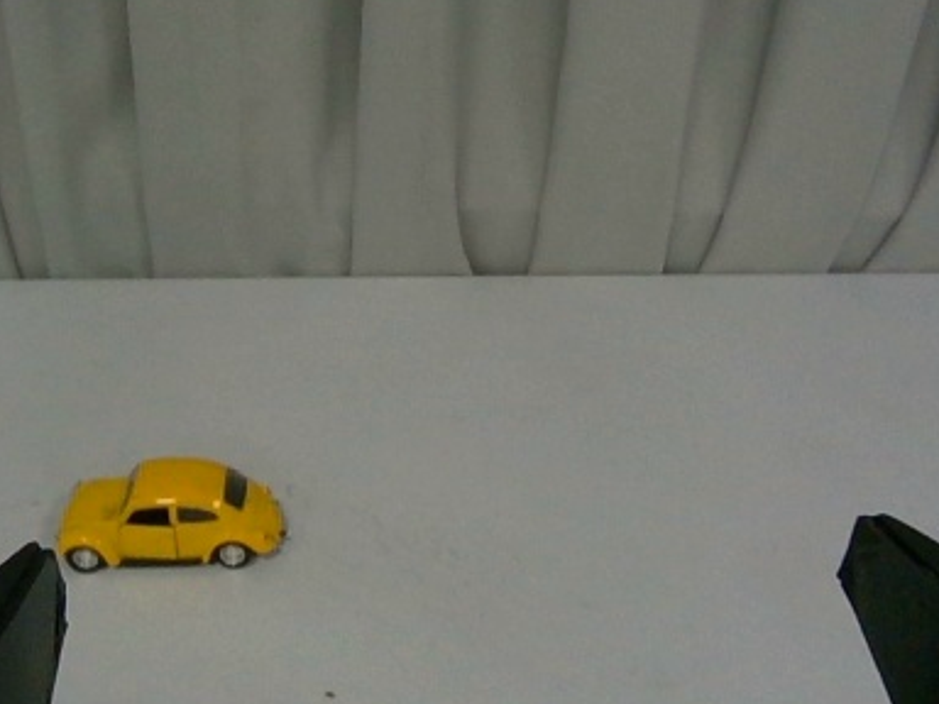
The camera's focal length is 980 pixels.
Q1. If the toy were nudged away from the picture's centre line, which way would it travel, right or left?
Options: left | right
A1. left

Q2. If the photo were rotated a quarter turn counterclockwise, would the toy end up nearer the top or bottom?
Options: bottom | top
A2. bottom

